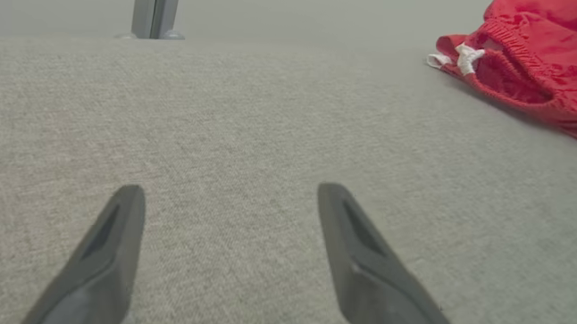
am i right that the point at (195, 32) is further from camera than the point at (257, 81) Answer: Yes
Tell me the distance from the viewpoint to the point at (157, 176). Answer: 164mm
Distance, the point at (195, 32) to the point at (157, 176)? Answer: 533mm
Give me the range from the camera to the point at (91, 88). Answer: 205mm
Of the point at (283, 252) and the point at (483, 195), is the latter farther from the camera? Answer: Yes
